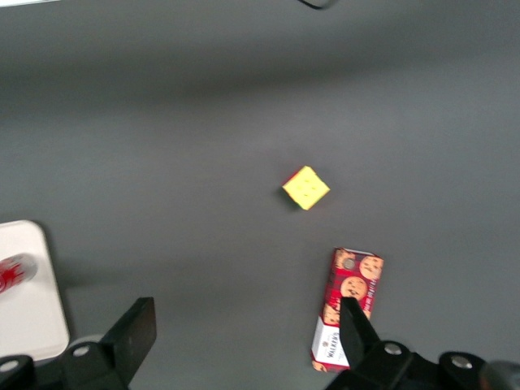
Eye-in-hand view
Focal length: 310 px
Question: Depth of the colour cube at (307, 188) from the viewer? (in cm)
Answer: 55.0 centimetres.

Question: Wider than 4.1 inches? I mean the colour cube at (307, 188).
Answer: No.

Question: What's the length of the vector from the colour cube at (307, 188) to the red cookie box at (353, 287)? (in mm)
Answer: 211 millimetres.

